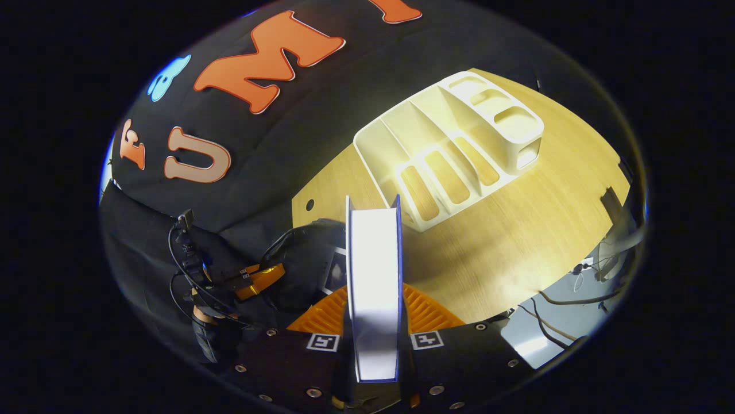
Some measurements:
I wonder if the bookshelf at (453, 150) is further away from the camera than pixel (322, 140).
No

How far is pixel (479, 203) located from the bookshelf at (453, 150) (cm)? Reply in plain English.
Straight-line distance, pixel (479, 203) to the bookshelf at (453, 150): 18 cm.

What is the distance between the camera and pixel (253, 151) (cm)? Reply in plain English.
Along the camera's viewing axis, pixel (253, 151) is 54 cm out.

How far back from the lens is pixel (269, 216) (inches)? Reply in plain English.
The distance between the lens and pixel (269, 216) is 34 in.

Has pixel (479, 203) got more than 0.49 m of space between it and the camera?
No

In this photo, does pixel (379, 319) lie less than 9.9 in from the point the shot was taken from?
Yes

